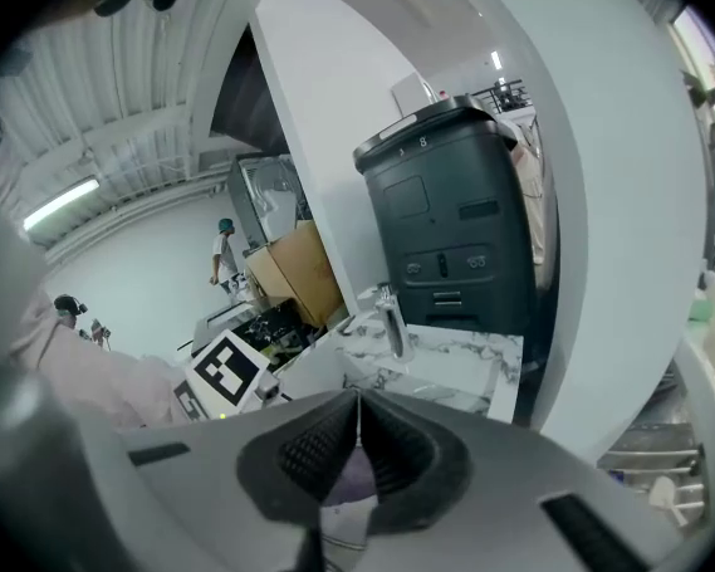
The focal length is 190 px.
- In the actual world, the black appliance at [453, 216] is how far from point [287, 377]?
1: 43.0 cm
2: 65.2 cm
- 2
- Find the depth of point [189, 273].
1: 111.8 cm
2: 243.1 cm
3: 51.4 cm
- 2
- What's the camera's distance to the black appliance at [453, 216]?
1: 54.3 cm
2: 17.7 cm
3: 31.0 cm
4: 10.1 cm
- 1
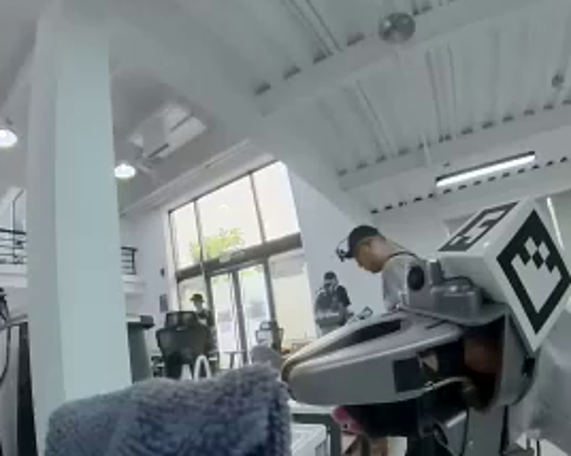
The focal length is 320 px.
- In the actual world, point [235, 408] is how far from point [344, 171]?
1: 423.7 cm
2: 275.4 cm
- 1
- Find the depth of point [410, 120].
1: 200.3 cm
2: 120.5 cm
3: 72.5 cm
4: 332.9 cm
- 4
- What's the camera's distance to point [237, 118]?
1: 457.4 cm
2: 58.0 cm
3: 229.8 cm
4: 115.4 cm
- 3
